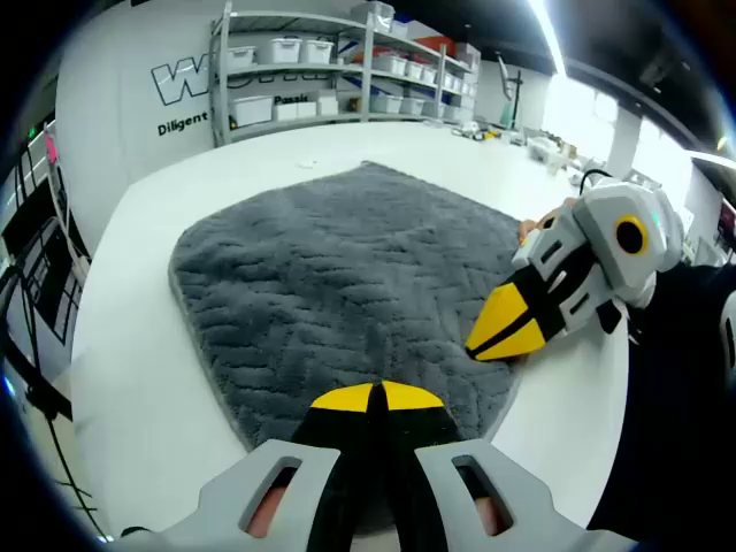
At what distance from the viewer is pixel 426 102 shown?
3092 mm

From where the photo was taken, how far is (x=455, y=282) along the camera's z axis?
0.646ft

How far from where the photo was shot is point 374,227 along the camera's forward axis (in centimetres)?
25.2

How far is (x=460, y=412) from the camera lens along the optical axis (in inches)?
4.54

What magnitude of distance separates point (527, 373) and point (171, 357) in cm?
25.5

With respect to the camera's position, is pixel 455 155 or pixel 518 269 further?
pixel 455 155

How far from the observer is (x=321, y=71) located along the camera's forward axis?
2.121 m

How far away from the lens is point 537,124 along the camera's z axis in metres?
3.815

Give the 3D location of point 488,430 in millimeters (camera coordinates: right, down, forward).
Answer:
(66, 89, 107)

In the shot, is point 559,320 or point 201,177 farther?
point 201,177

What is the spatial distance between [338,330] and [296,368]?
38mm

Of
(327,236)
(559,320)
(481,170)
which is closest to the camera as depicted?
(559,320)

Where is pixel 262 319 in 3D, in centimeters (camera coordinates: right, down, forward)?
(-7.4, 3.0, 15.3)

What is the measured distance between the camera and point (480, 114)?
442.7 centimetres

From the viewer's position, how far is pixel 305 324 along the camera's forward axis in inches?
6.06

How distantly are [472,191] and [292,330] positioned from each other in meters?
0.376

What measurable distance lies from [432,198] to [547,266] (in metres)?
0.217
